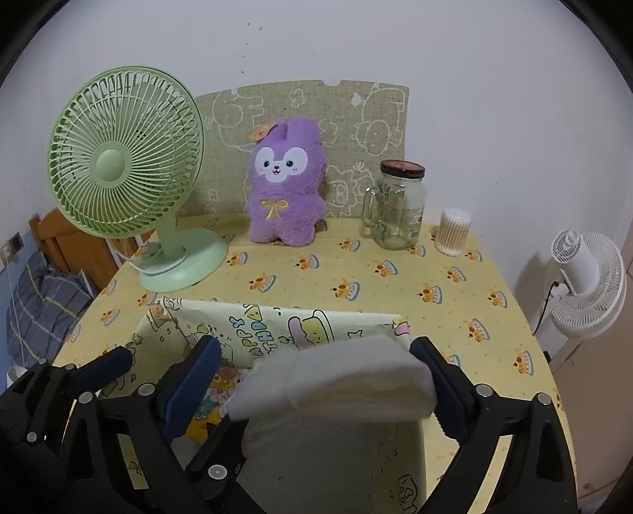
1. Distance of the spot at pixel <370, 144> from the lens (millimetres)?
About 402mm.
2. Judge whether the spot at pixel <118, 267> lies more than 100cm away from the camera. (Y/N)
N.
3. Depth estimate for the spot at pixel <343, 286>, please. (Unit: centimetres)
About 32.9cm.
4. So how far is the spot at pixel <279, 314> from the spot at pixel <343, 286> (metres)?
About 0.176m.
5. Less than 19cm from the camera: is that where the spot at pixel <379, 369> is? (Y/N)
Y.
